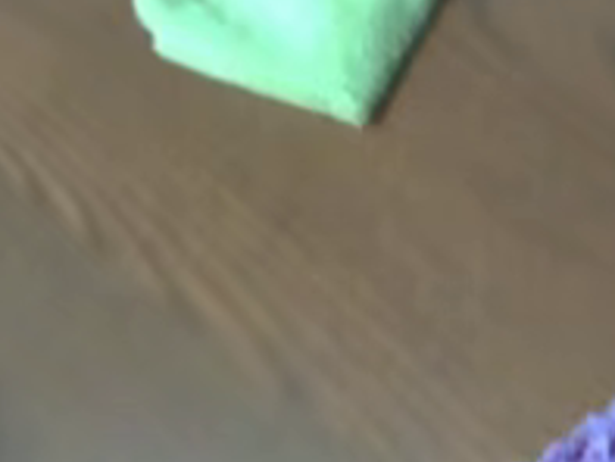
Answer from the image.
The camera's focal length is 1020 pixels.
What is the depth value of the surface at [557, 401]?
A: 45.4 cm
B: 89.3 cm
A: 45.4 cm
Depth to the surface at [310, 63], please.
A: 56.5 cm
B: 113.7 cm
A: 56.5 cm
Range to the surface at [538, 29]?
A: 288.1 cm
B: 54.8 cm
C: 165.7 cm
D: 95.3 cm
B: 54.8 cm
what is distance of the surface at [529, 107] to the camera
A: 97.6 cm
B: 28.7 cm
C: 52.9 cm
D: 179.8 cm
C: 52.9 cm
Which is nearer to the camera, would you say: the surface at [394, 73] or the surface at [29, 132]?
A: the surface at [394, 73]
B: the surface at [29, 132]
A: the surface at [394, 73]
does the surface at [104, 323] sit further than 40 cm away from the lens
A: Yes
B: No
A: Yes
